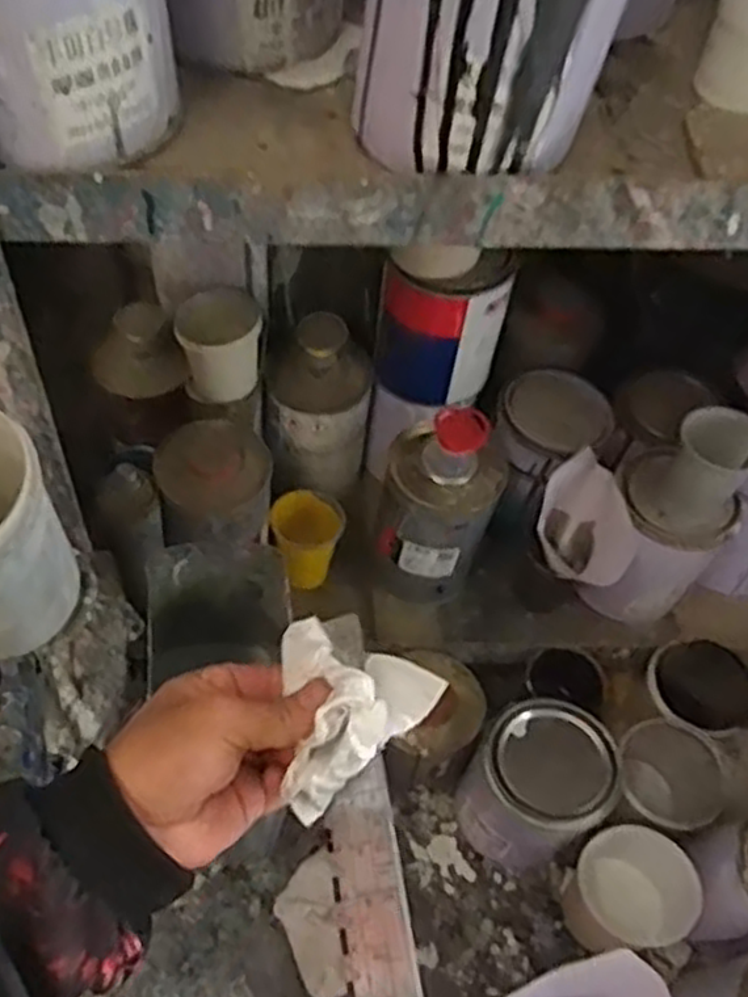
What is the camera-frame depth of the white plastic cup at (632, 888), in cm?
74.5
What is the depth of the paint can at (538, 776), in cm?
76.1
